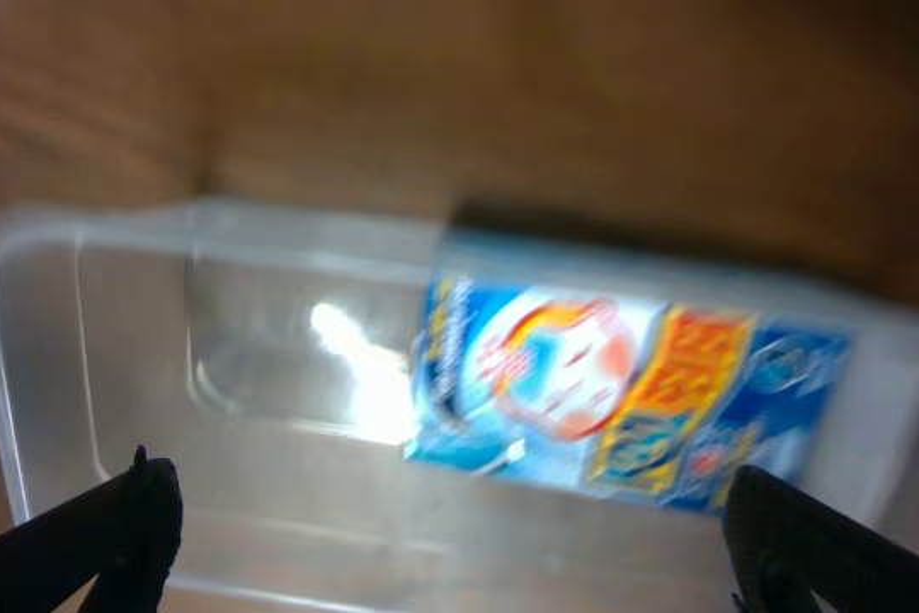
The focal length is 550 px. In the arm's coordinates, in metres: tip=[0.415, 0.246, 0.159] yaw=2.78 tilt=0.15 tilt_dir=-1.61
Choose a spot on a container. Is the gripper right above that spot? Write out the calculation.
Container: at (152, 317)
Spot straight below the gripper: (469, 294)
Gap right in the image ≈ -0.160 m
Gap up in the image ≈ -0.024 m
Image right, in the arm's axes = (cos(yaw), sin(yaw)) = (cos(2.78), sin(2.78)) = (-0.935, 0.354)
Image up, in the arm's axes = (-sin(yaw), cos(yaw)) = (-0.354, -0.935)
Move = gap right × image right + gap up × image up = -0.160 × (-0.935, 0.354) + (-0.024) × (-0.354, -0.935) = (0.158, -0.034) m
Goal = tip + move = (0.415, 0.246) + (0.158, -0.034) = (0.573, 0.212) m
Length of the move = √(0.158² + (-0.034)²) = 0.162 m
Lined up (within 0.02 m)? 0.162 ≥ 0.02, so no
